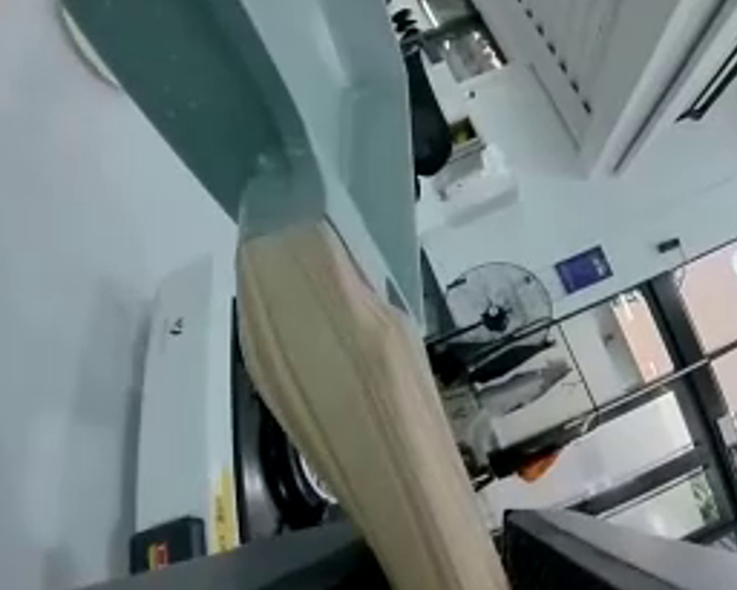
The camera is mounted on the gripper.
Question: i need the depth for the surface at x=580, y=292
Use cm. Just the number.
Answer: 345.2

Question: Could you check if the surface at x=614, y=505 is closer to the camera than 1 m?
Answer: nope

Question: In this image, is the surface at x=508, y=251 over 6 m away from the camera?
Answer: nope

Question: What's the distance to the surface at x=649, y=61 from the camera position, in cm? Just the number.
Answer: 186.9

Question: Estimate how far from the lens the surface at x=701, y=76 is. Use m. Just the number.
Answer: 1.927

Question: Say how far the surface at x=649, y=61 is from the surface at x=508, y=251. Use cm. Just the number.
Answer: 202.1

